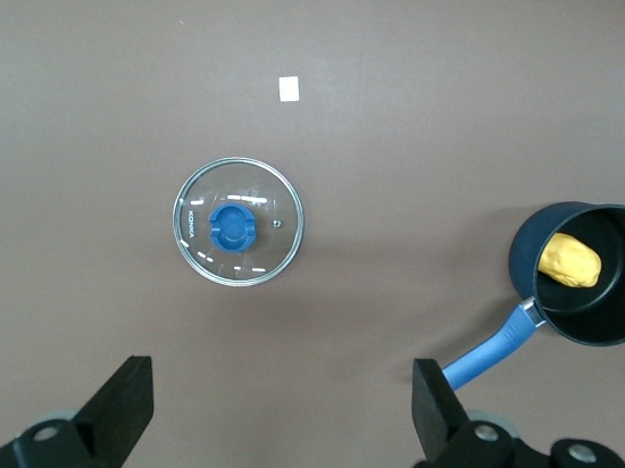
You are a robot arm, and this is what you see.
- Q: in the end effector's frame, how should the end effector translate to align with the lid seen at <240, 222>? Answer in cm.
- Approximately 7.8 cm left and 0.4 cm up.
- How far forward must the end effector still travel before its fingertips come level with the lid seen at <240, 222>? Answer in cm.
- About 37.0 cm.
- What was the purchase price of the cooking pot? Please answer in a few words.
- The photo cannot show that.
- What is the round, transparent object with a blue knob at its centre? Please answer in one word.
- Lid
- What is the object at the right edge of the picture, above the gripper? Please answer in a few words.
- A dark blue saucepan
